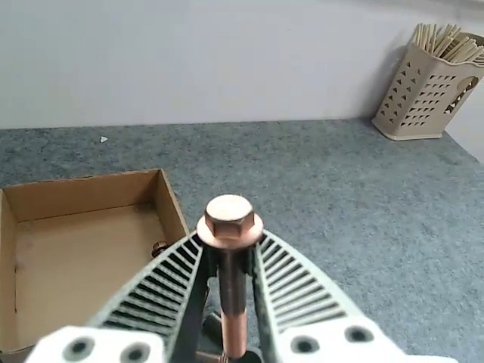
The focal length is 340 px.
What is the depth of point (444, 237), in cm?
47.5
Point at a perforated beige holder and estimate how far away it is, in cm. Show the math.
Position in the image: (431, 87)
Opposite edges: (407, 139), (446, 61)
Size in pixels = √((446 - 407)² + (139 - 61)²) = 87 px
True size ≈ 15.5 cm
Distance from the camera = focal length × true size / size in pixels = 340 × 15.5 / 87 = 60.6 cm
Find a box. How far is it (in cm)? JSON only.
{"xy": [78, 236], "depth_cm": 35.0}
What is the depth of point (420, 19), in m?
0.56
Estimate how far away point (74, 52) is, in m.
0.41
